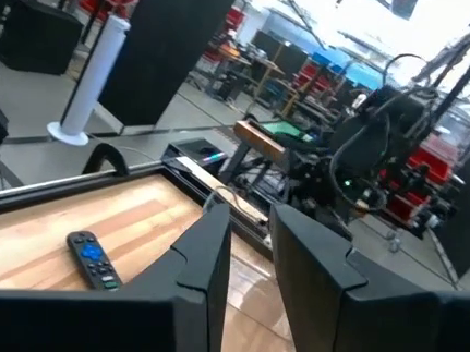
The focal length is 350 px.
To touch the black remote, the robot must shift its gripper 181 millimeters to the left, 228 millimeters down and 291 millimeters forward.
